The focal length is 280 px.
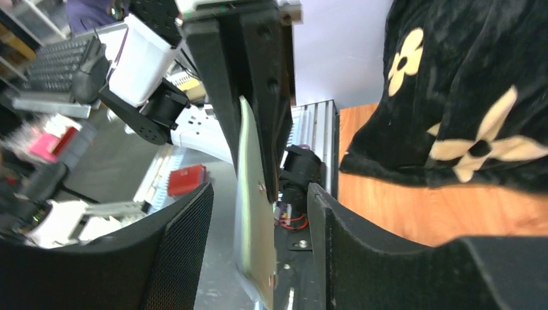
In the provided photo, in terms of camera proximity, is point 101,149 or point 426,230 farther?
point 101,149

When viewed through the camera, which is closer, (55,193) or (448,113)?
(448,113)

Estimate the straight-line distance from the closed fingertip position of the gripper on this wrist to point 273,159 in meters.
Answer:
0.046

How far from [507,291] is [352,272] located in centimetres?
4.2

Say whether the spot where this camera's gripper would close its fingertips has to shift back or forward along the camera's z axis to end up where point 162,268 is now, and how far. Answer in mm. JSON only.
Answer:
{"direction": "back", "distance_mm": 70}

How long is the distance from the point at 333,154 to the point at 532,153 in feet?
1.092

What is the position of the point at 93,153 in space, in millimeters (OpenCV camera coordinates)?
(-1937, 0, 3001)

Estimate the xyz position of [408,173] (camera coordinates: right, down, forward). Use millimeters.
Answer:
(254, 37, 514)

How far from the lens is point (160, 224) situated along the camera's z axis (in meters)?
0.088

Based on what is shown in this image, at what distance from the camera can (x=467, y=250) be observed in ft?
0.110

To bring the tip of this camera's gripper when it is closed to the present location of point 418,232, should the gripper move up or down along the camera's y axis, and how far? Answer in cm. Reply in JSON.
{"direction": "down", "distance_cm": 11.3}

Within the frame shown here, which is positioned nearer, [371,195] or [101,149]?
[371,195]

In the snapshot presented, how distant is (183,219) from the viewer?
9.7 centimetres

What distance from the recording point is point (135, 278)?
0.064 meters

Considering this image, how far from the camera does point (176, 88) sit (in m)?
0.478

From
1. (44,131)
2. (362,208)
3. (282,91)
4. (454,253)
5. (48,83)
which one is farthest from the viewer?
(44,131)

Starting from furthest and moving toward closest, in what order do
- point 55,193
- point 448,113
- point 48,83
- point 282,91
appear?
point 55,193 → point 48,83 → point 448,113 → point 282,91

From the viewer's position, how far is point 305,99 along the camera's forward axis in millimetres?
765

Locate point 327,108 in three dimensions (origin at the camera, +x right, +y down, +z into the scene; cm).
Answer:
(14.9, -11.7, 73.3)

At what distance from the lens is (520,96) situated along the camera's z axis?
1.167ft

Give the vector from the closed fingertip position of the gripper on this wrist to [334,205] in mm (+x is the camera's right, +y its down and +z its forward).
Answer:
(31, 1, -40)

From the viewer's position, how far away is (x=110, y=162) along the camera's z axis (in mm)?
2712

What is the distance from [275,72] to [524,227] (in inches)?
18.41

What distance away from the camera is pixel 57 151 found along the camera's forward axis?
291.7 centimetres

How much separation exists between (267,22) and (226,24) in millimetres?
27

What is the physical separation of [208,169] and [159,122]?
0.336m
